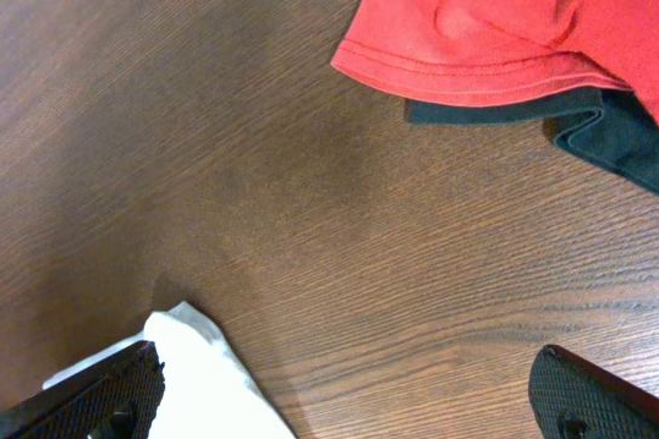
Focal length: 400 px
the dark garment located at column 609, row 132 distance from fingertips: 6.7 in
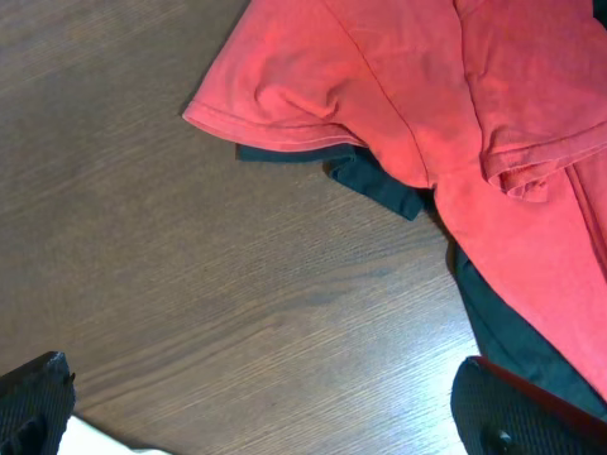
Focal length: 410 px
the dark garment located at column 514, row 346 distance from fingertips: 12.1 in
